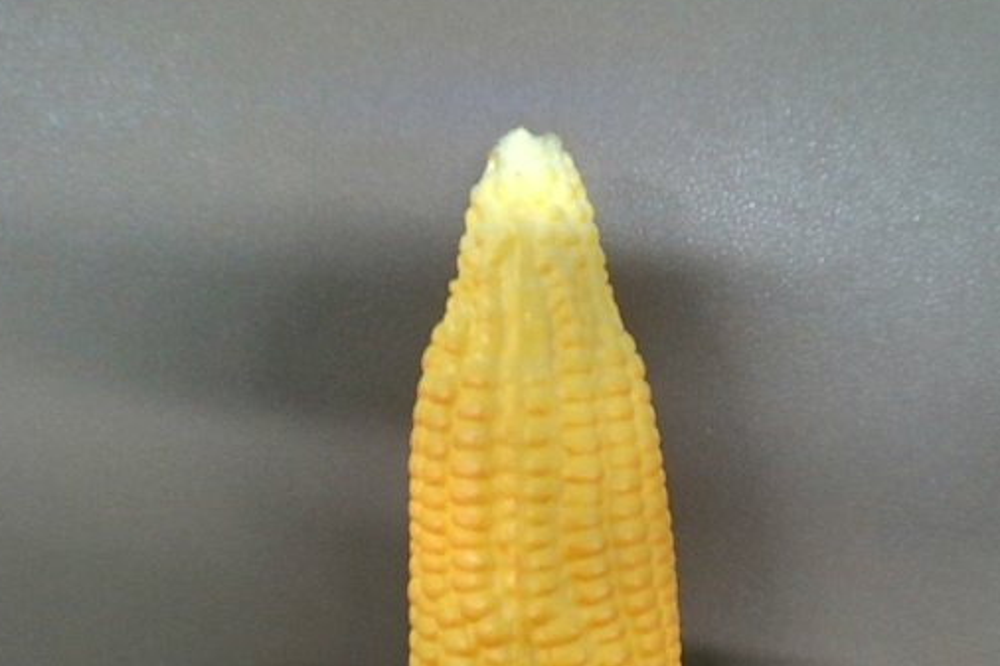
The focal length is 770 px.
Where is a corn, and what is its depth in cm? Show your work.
Pixel: (544, 582)
Edges: (412, 523), (670, 523)
Apparent size = 670 - 412 = 258 px
Physical size ≈ 4.1 cm
Distance = focal length · physical size / apparent size = 770 · 4.1 / 258 = 12.2 cm
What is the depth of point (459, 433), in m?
0.111
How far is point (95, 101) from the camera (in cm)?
13.6
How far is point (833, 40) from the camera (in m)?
0.127
